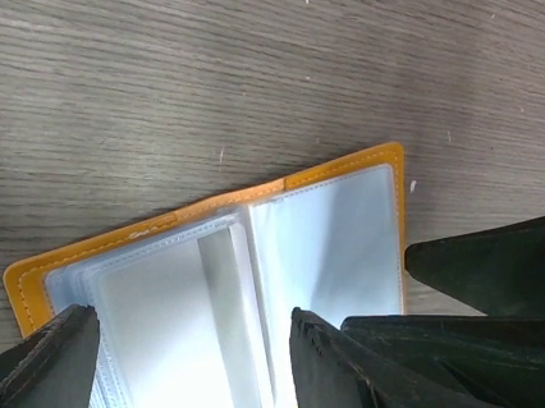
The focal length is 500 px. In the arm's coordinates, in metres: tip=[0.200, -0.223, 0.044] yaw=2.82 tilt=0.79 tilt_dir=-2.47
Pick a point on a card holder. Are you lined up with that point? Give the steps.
Card holder: at (195, 288)
Spot straight below the gripper: (162, 301)
Offset right in the picture ≈ 0.012 m
Offset up in the picture ≈ 0.002 m
Picture right, in the arm's axes = (cos(yaw), sin(yaw)) = (cos(2.82), sin(2.82)) = (-0.949, 0.316)
Picture up, in the arm's axes = (-sin(yaw), cos(yaw)) = (-0.316, -0.949)
Move = offset right · picture right + offset up · picture up = 0.012 · (-0.949, 0.316) + 0.002 · (-0.316, -0.949) = (-0.012, 0.002) m
Goal = tip + move = (0.200, -0.223) + (-0.012, 0.002) = (0.188, -0.221) m
Distance to move = √((-0.012)² + 0.002²) = 0.012 m
Lined up (within 0.02 m)? 0.012 < 0.02, so yes
